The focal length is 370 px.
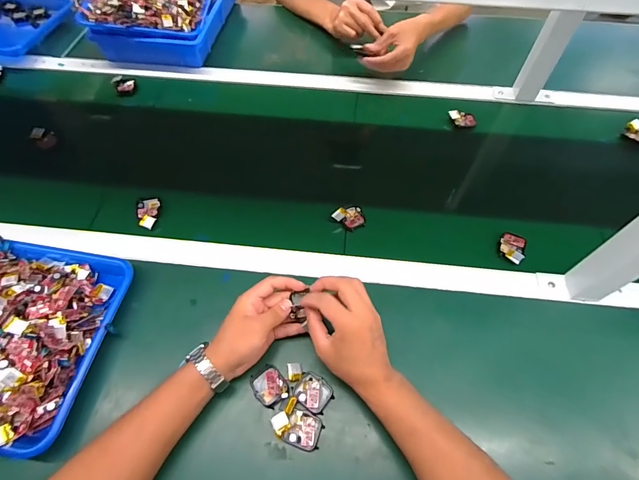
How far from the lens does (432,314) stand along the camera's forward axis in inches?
20.28

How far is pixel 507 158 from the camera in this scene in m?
0.84

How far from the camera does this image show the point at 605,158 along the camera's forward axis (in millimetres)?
657

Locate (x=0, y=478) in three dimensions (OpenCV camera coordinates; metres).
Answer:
(-0.428, 0.319, 0.493)

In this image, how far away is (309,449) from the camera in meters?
0.42

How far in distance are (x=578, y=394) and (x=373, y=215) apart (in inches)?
14.70

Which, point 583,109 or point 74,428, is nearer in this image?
point 74,428

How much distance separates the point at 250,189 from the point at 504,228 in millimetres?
532

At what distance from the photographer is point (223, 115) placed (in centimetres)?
80.2

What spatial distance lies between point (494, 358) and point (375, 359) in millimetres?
181

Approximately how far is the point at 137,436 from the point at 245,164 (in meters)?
0.59

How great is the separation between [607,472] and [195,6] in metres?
1.01

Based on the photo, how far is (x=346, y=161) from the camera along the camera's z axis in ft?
3.97

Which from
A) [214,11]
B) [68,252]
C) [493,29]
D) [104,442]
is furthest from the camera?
[493,29]

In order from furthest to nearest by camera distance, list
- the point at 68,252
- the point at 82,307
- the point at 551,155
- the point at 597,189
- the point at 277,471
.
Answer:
the point at 551,155 > the point at 597,189 > the point at 68,252 > the point at 82,307 > the point at 277,471

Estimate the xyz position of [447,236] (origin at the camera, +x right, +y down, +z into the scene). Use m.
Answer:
(0.209, -0.005, 0.603)

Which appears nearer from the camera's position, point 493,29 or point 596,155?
point 596,155

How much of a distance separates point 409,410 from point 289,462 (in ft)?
0.50

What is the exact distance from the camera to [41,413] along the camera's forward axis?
0.43 metres

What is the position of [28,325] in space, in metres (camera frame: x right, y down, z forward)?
(-0.359, 0.105, 0.453)

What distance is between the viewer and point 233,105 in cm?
94.2

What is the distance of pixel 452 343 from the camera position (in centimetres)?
49.4
